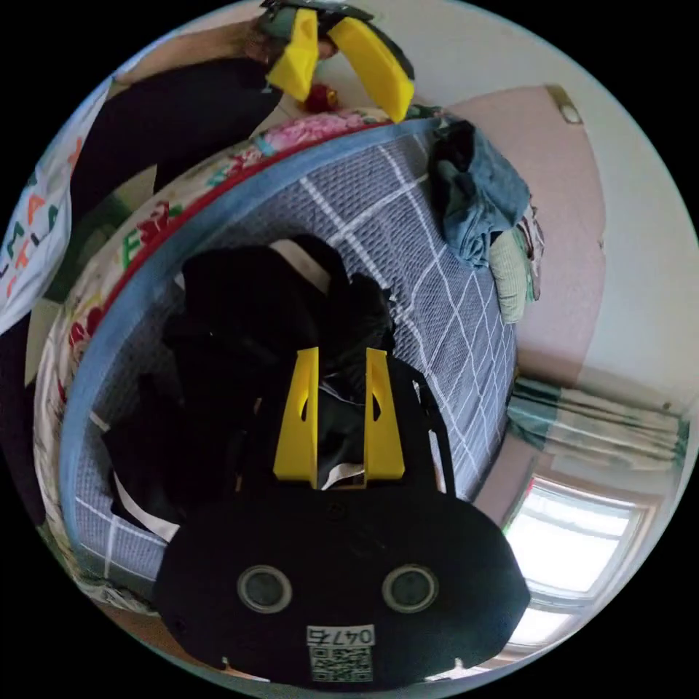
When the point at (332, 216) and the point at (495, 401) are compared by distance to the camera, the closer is the point at (332, 216).
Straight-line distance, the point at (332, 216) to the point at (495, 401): 49.7 inches.
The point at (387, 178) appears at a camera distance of 10.8 inches.
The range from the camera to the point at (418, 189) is 12.7 inches.
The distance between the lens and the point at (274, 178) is 7.1 inches.
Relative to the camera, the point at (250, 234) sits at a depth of 7.3 inches.
